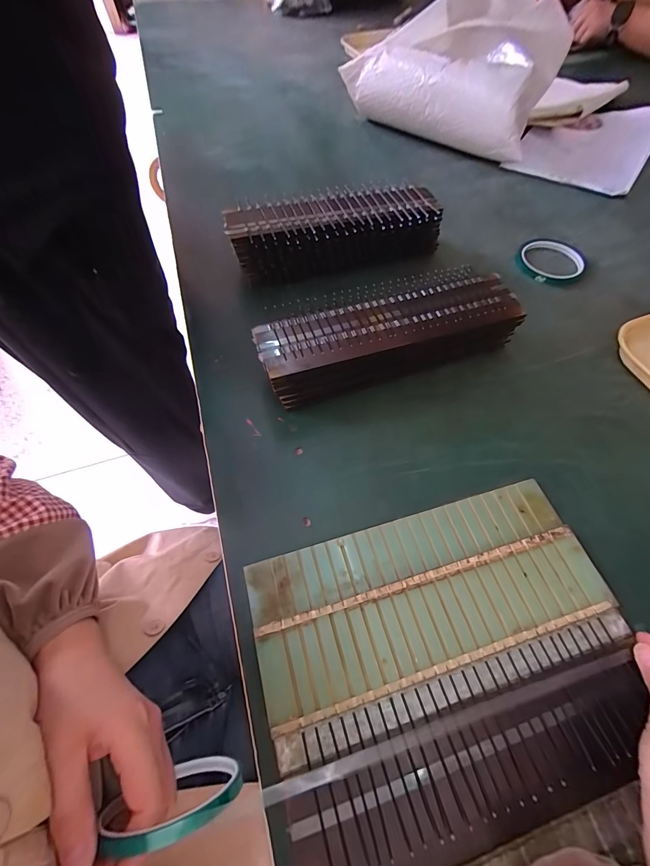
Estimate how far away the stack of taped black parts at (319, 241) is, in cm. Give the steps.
Endpoints: (233, 251), (442, 215)
True span ≈ 28.0 cm
Span in pixels = √((442 − 233)² + (251 − 215)²) = 212 px
Focal length ≈ 340 px
Depth = focal length × true span ÷ span in pixels = 340 × 28.0 ÷ 212 = 44.9 cm
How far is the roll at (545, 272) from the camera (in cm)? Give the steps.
Endpoints: (517, 255), (586, 269)
True span ≈ 9.9 cm
Span in pixels = √((586 − 517)² + (269 − 255)²) = 70 px
Depth = focal length × true span ÷ span in pixels = 340 × 9.9 ÷ 70 = 48.1 cm
